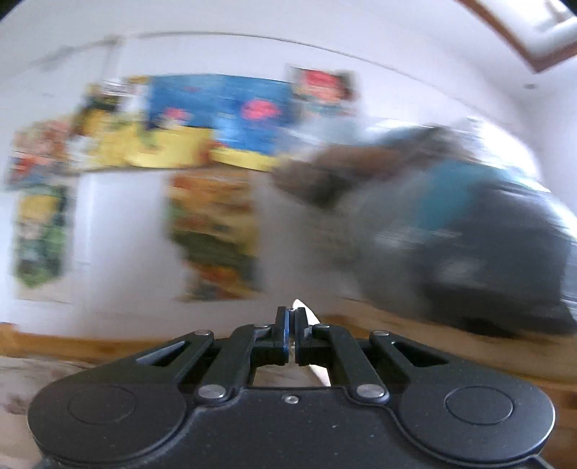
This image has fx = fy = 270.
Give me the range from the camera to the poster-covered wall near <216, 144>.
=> In camera coordinates, the poster-covered wall near <216, 144> has a depth of 74.1 cm.
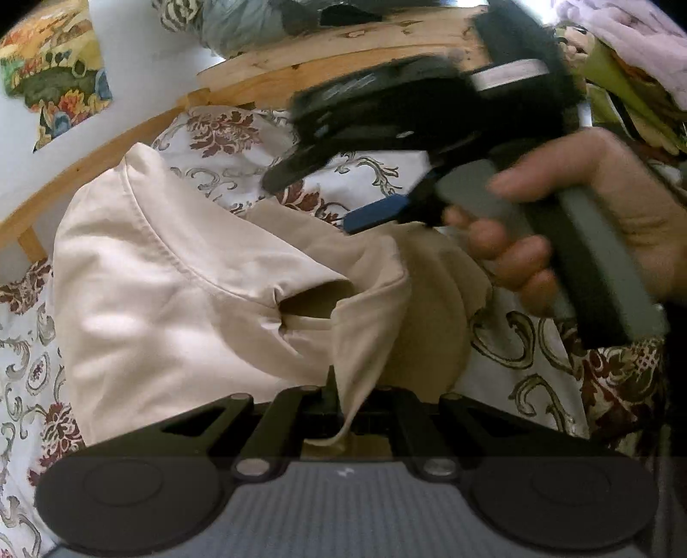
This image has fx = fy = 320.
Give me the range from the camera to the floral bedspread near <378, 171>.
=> In camera coordinates, the floral bedspread near <378, 171> has a depth of 33.2 cm.
